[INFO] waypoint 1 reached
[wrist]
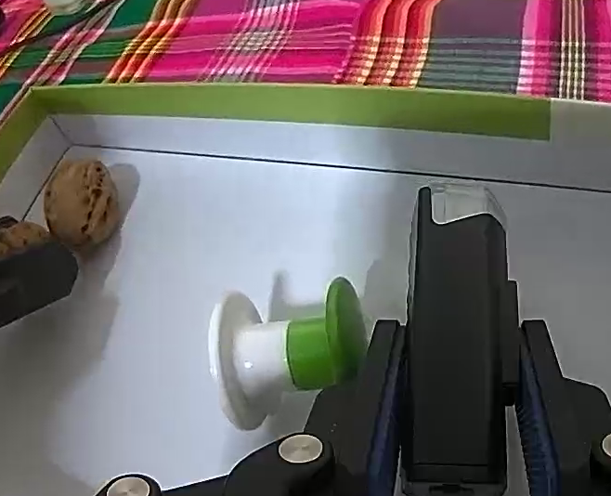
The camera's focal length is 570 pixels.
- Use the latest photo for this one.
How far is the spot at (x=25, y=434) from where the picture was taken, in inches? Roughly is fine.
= 7
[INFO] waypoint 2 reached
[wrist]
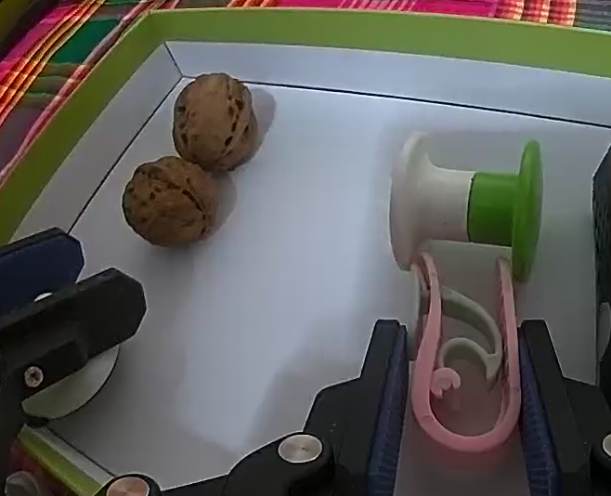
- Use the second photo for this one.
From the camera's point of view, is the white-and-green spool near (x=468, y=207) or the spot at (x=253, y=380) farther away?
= spot at (x=253, y=380)
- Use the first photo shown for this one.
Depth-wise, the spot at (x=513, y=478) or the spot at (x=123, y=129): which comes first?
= spot at (x=513, y=478)
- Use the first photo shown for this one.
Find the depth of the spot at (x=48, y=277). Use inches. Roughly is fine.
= 6
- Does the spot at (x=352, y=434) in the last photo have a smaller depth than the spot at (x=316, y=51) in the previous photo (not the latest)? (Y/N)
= Y
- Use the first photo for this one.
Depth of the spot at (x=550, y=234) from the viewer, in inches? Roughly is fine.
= 6
